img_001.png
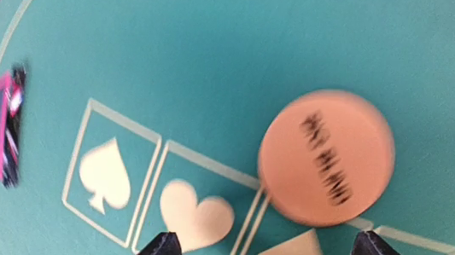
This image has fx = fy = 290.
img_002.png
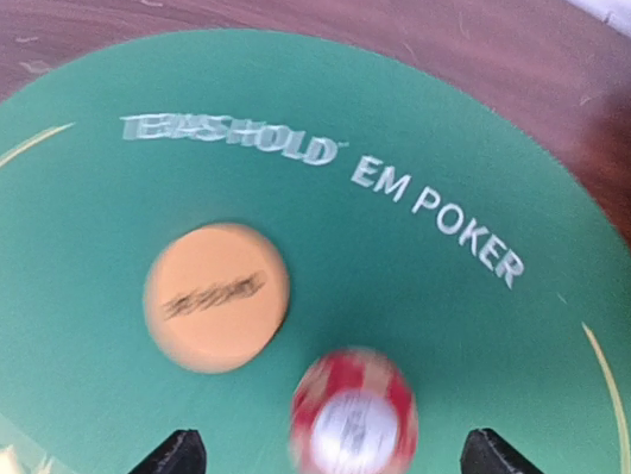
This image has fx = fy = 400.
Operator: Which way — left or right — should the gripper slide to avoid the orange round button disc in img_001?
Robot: left
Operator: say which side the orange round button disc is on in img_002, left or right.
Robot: left
